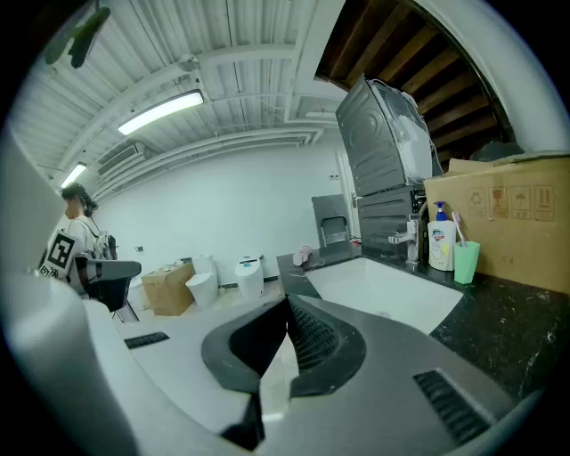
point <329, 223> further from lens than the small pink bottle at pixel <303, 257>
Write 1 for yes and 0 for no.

1

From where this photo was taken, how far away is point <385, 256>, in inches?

19.3 in

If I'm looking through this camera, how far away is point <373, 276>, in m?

0.485 m

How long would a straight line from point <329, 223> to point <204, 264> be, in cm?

232.8 cm

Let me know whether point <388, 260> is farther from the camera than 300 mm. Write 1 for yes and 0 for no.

1

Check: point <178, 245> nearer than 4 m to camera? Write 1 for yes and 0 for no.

1

